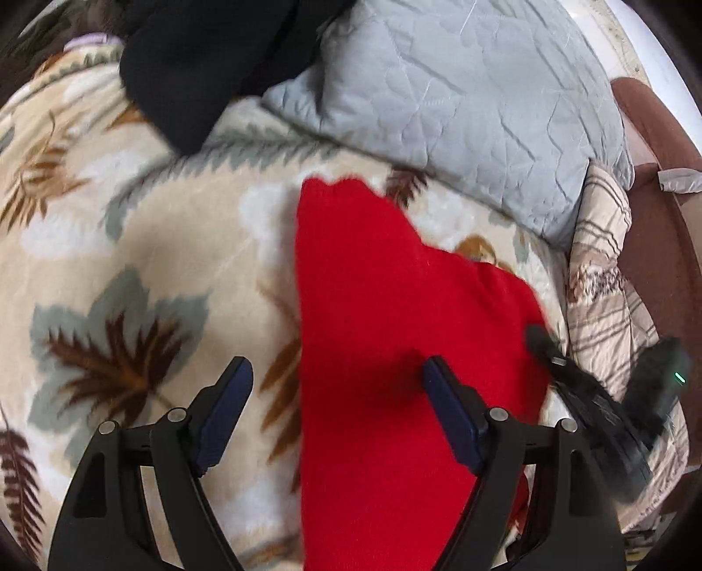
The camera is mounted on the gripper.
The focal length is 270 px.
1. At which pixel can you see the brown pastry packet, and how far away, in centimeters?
brown pastry packet not found
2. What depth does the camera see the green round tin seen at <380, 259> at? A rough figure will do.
green round tin not visible
3. As seen in the photo, which lies farther from the camera: the surface at <406, 172> or the surface at <180, 323>?
the surface at <406, 172>
4. Give the pixel coordinates of the leaf-patterned blanket.
<132, 272>
